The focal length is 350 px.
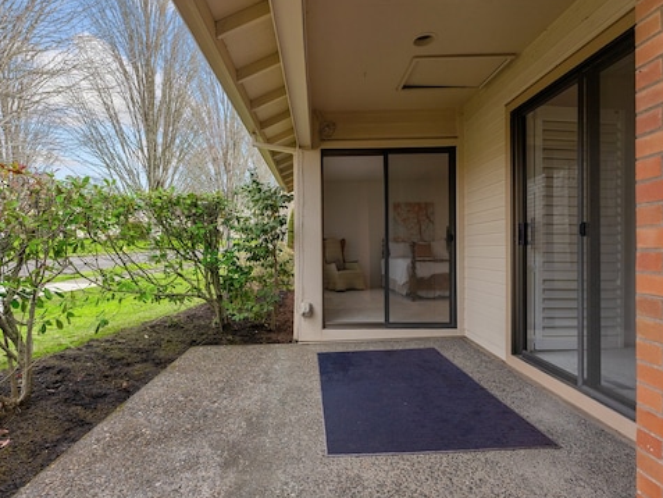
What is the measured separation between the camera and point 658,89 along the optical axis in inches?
43.9

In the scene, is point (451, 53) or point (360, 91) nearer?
point (451, 53)

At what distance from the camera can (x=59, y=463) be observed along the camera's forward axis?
179 centimetres

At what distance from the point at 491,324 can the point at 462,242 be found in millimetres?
1025

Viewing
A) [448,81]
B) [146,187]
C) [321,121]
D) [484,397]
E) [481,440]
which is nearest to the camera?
[481,440]

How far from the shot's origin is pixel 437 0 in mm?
2309

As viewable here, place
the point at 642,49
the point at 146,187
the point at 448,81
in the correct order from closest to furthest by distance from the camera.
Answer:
the point at 642,49 → the point at 448,81 → the point at 146,187

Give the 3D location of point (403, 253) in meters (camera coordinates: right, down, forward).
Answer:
(0.88, 0.06, 4.57)

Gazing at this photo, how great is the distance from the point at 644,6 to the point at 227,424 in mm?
2695

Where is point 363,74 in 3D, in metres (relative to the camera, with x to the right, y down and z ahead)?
(0.27, -1.60, 3.28)

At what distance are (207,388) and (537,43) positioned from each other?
12.3 feet

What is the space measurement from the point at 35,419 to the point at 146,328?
222 centimetres

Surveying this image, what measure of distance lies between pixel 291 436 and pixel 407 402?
0.91 metres

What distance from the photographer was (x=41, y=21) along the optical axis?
3853 mm

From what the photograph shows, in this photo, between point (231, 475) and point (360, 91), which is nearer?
point (231, 475)

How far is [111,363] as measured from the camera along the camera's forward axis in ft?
10.4

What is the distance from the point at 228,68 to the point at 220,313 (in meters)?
2.79

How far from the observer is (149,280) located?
149 inches

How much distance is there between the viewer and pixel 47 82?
4256mm

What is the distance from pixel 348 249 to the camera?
5.05 metres

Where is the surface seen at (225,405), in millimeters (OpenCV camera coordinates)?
(-774, 1126, 2505)

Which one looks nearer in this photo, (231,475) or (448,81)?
(231,475)

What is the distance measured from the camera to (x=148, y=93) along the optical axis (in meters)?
7.20
